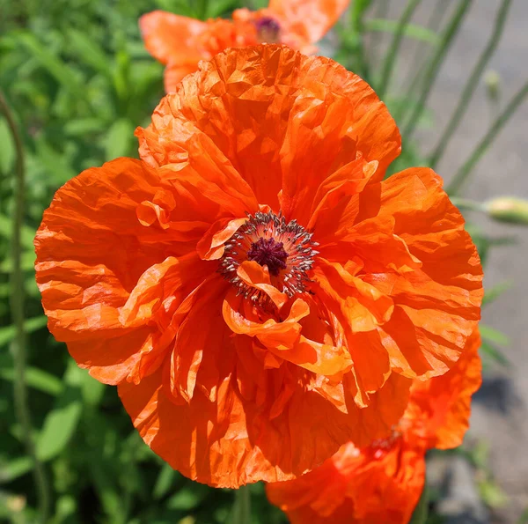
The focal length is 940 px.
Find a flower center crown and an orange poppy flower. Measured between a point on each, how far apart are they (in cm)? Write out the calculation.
Flower center crown: at (270, 253), depth: about 28.4 cm
Orange poppy flower: at (261, 270), depth: about 26.4 cm
Difference across the image: about 0.6 cm
Depth difference = 28.4 - 26.4 = 2.0 cm
Straight-line distance = sqrt(difference across the image^2 + depth difference^2) = sqrt(0.6^2 + 2.0^2) = 2.1 cm
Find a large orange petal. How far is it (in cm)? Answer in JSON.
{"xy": [239, 418], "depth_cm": 27.1}
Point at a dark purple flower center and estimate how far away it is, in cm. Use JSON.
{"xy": [268, 254], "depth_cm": 28.4}
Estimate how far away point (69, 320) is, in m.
0.26
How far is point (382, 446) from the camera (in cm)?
33.2
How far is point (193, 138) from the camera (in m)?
0.26
